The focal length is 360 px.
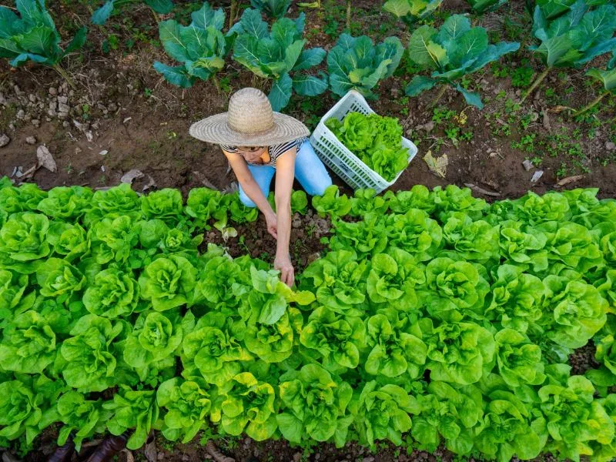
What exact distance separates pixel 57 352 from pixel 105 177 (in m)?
2.02

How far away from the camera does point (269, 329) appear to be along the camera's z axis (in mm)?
2371

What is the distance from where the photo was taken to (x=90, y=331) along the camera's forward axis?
2.29 meters

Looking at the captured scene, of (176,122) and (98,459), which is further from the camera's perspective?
(176,122)

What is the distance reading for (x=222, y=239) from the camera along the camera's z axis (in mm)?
3248

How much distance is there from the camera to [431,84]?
139 inches

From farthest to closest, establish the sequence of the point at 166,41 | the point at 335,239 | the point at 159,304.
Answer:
the point at 166,41, the point at 335,239, the point at 159,304

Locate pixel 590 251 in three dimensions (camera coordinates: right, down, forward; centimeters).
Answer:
(212, 15, 270)

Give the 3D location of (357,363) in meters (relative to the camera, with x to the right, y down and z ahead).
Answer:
(0.32, 0.87, 2.35)

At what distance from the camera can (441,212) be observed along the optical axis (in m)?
3.01

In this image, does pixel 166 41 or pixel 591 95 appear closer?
pixel 166 41

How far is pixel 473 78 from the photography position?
13.9 feet

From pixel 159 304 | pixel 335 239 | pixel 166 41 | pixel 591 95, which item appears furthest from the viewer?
pixel 591 95

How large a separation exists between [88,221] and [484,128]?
13.4 ft

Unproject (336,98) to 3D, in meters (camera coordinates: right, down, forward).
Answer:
(0.33, -1.49, 4.06)

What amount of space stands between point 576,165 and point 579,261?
1.82 metres

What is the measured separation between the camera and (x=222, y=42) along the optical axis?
335cm

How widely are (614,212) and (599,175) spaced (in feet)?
4.62

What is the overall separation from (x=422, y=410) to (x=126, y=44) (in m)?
4.70

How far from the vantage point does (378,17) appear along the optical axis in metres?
4.54

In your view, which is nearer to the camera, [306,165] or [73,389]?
[73,389]

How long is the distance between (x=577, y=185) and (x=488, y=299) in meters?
2.38

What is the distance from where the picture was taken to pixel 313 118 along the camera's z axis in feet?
13.0
